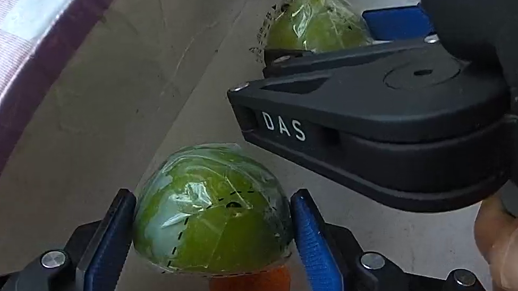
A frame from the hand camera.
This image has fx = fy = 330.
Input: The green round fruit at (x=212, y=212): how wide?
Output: 5.0 cm
